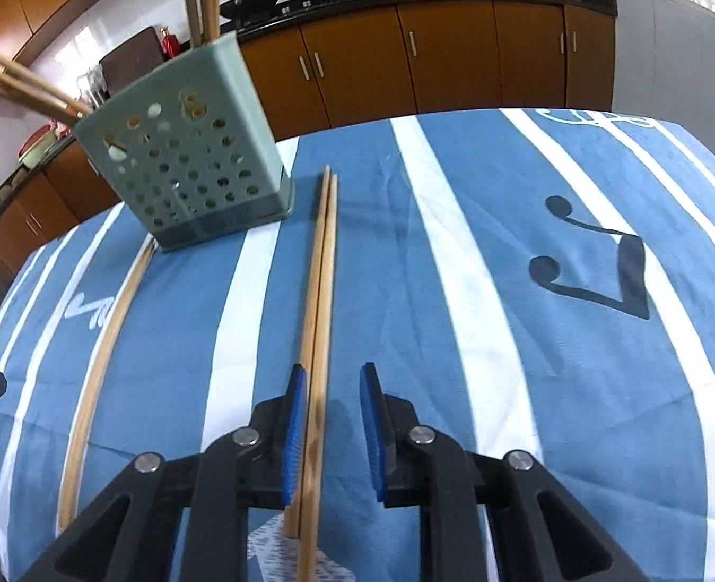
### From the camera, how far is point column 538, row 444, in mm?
110mm.

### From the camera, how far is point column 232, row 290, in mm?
201mm.

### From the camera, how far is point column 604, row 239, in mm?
168mm.

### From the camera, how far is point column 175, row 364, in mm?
172mm.

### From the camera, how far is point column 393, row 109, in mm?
1211mm.

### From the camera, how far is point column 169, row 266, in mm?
237mm.

